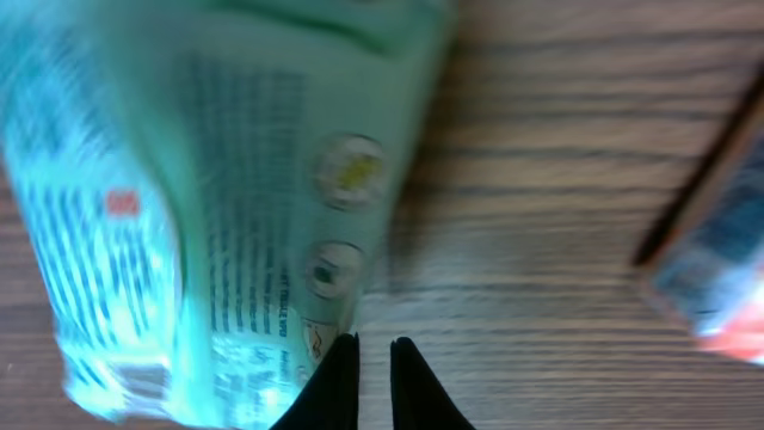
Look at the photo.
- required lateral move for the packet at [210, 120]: left
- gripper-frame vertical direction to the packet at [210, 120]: up
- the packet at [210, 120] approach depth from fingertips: 1.0 centimetres
